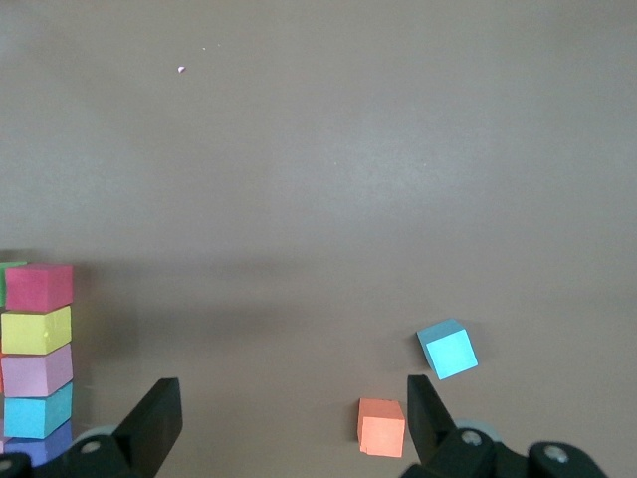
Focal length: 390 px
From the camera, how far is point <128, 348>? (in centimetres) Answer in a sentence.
Its depth is about 61.0 cm.
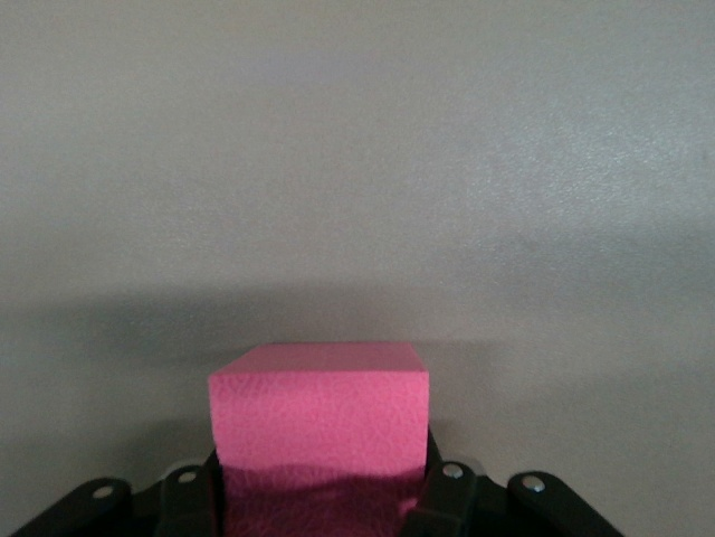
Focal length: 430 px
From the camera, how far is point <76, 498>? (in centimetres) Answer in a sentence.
Its depth is about 10.2 cm.
